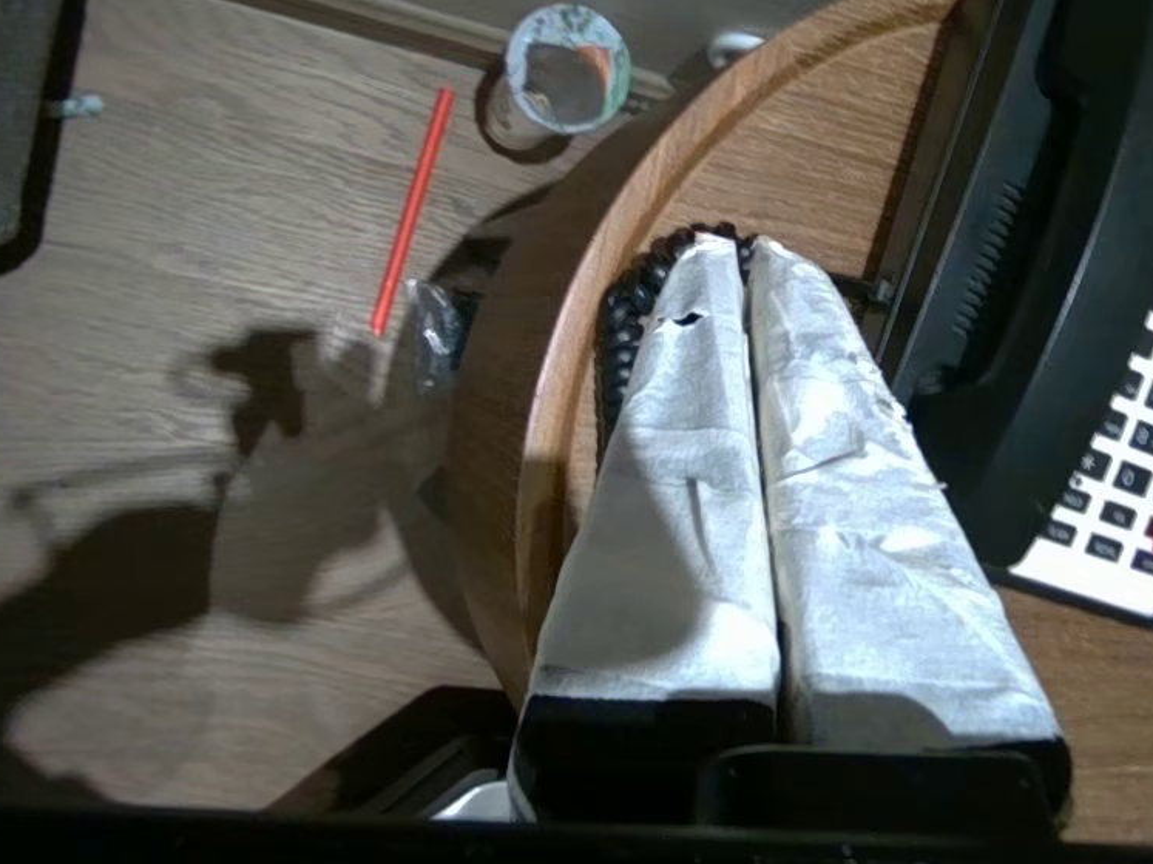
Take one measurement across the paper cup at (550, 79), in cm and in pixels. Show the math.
True size ≈ 9.8 cm
Opposite edges: (504, 63), (622, 104)
Apparent size = sqrt((622 - 504)^2 + (104 - 63)^2) = 125 px
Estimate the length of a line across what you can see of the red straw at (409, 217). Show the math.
True size ≈ 23.5 cm
Opposite edges: (375, 333), (449, 88)
Apparent size = sqrt((449 - 375)^2 + (333 - 88)^2) = 256 px
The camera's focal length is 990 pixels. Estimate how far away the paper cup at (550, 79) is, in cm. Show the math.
Depth = focal length * true size / apparent size = 990 * 9.8 / 125 = 77.6 cm
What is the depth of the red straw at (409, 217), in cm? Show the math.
Depth = focal length * true size / apparent size = 990 * 23.5 / 256 = 90.9 cm
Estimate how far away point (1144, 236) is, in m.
0.295
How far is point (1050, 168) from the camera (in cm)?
31.5
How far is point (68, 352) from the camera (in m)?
0.804
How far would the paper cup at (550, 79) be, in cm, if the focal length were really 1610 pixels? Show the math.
Depth = focal length * true size / apparent size = 1610 * 9.8 / 125 = 126.2 cm
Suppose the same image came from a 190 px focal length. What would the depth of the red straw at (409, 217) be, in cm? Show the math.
Depth = focal length * true size / apparent size = 190 * 23.5 / 256 = 17.4 cm
